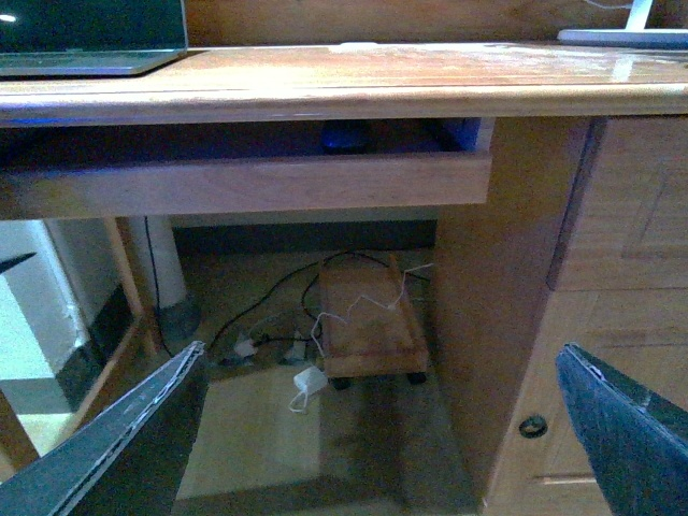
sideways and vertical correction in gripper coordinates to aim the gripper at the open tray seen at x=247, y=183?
0.099 m to the left, then 0.065 m down
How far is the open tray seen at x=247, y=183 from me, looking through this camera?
0.398 m
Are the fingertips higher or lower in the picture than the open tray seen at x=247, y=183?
lower
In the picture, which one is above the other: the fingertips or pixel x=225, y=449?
the fingertips
